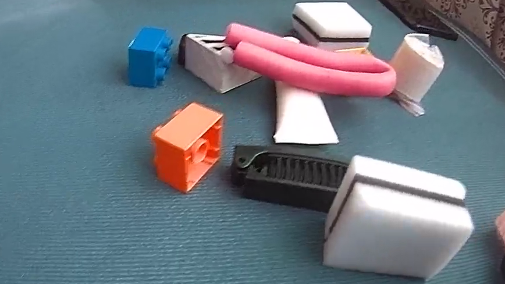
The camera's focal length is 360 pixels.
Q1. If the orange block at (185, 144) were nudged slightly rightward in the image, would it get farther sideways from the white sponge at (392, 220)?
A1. No

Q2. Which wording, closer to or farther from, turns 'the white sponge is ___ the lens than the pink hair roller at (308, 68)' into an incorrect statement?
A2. Farther from

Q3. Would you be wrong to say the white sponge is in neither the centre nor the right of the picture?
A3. Yes

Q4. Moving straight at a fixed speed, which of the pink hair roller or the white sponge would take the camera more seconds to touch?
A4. The pink hair roller

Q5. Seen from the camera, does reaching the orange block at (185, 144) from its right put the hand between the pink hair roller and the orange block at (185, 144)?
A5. Yes

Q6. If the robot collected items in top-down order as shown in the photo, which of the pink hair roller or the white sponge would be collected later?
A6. The white sponge

